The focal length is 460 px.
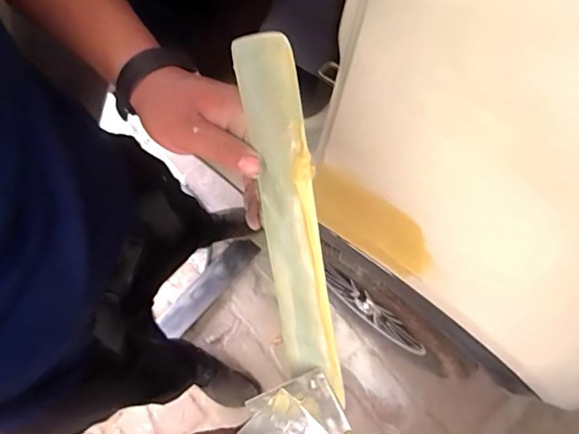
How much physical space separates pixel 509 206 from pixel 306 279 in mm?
262

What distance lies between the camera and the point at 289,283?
0.385 m

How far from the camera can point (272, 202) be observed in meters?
0.367

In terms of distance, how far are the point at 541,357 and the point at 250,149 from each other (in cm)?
53.4

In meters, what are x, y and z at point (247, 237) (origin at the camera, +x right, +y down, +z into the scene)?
(-0.138, 0.067, 1.495)

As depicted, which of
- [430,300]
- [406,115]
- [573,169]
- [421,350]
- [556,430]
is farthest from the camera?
[556,430]

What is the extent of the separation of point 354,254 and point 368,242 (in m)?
0.070

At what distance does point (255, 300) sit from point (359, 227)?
84.5 centimetres

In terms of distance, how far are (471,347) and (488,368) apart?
0.209ft

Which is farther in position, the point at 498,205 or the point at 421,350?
the point at 421,350

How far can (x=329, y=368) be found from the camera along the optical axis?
1.288 ft

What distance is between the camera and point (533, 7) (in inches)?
14.30

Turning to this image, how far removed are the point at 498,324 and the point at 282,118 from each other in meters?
0.472

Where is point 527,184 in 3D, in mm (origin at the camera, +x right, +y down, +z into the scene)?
(243, -33, 466)

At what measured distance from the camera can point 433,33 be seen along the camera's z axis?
1.382 ft

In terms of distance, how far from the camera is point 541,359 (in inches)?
25.26

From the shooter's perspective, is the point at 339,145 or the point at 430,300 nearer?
the point at 339,145

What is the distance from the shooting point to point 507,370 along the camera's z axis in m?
0.713

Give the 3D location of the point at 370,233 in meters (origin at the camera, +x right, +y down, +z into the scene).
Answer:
(0.115, 0.023, 0.647)

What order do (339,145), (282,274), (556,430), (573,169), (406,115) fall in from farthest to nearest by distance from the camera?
(556,430), (339,145), (406,115), (573,169), (282,274)

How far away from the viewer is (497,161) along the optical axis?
1.541 ft

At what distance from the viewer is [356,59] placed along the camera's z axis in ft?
1.588
